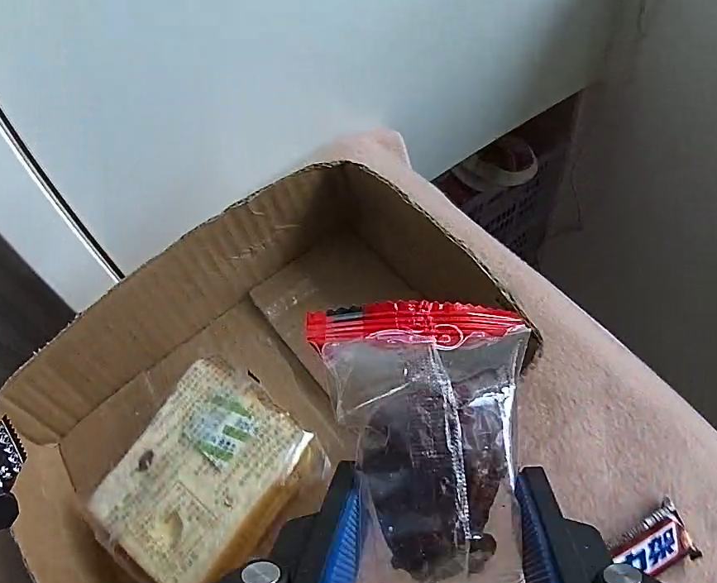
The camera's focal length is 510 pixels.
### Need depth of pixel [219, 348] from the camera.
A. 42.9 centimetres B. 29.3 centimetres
B.

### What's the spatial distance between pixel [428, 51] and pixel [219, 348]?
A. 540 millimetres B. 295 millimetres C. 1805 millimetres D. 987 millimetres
B.

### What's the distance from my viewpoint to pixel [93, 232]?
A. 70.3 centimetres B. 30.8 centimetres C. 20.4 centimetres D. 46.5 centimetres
B.

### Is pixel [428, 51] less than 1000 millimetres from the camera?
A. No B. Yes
B.

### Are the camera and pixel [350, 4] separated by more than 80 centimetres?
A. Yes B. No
B.

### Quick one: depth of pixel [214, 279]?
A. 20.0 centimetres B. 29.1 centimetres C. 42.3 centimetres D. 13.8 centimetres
B.

